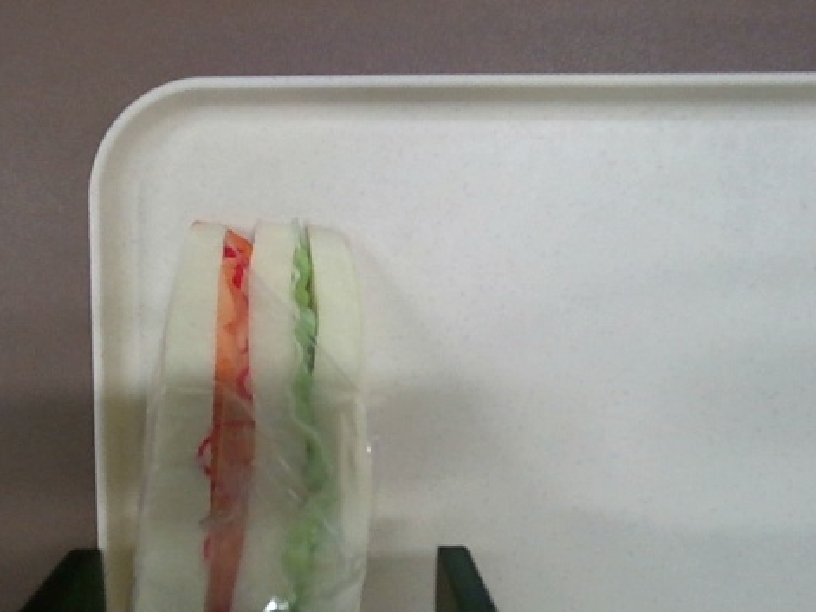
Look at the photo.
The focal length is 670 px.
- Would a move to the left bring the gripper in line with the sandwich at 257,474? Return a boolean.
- True
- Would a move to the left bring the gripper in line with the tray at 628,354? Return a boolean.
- False
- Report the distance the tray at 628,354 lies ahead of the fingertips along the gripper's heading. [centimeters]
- About 4.4 centimeters.
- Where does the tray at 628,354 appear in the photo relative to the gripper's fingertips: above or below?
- Above.
